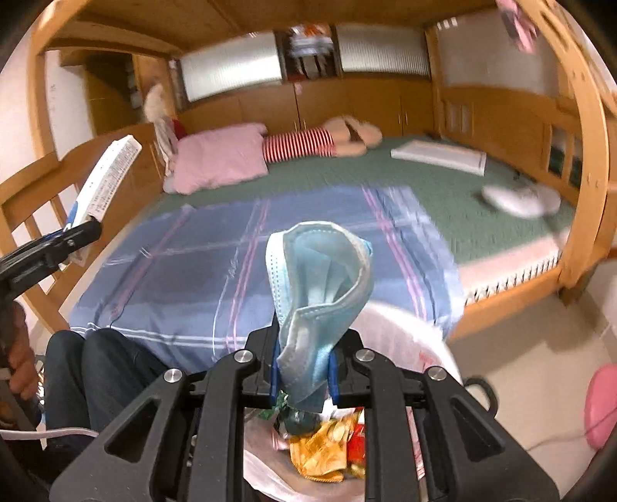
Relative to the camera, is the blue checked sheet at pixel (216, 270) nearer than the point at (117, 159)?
No
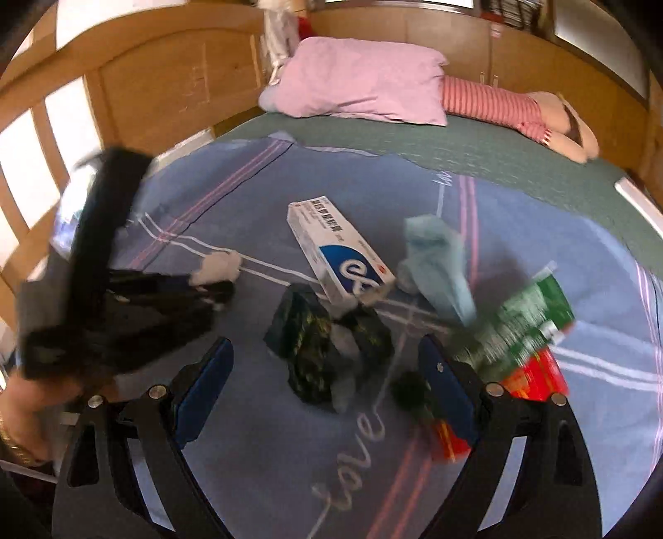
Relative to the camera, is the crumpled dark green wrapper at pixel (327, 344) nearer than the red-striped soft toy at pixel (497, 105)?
Yes
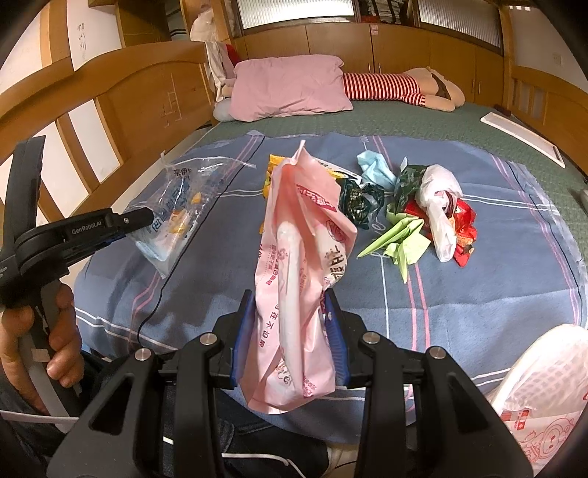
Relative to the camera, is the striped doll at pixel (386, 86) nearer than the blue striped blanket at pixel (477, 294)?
No
